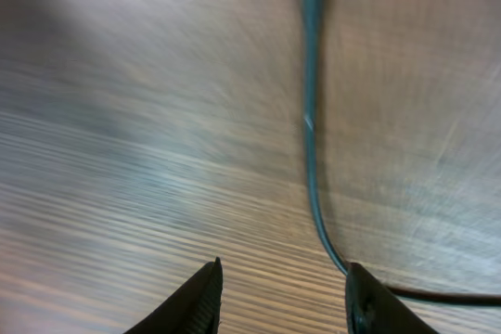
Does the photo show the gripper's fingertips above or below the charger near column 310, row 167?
Below.
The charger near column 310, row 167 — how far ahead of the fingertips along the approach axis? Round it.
4cm forward.
